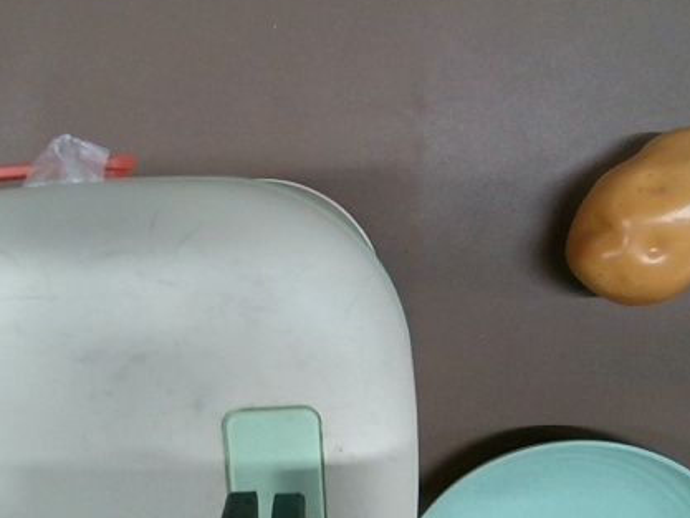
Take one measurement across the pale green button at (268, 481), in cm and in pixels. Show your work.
True size ~ 2.5 cm
Endpoints: (227, 484), (323, 478)
Size in the image = sqrt((323 - 227)**2 + (484 - 478)**2) = 96 px
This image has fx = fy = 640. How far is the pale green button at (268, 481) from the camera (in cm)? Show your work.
Distance = focal length * true size / size in the image = 640 * 2.5 / 96 = 16.7 cm
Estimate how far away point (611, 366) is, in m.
0.344
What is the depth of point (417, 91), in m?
0.327
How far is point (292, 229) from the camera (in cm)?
16.9
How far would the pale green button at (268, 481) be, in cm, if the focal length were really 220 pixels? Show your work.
Distance = focal length * true size / size in the image = 220 * 2.5 / 96 = 5.7 cm
